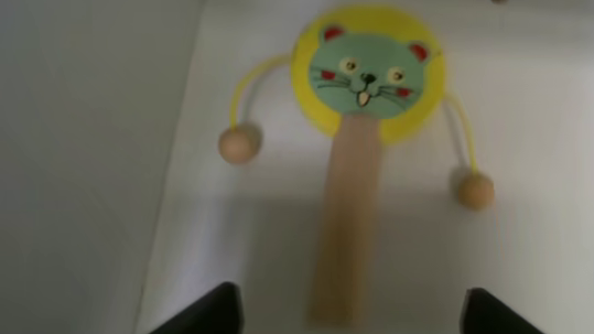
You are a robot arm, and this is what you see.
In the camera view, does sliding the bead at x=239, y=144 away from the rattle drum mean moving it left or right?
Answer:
Left.
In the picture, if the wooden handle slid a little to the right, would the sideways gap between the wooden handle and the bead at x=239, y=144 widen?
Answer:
Yes.
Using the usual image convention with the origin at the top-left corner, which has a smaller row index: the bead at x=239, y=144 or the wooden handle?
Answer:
The bead.
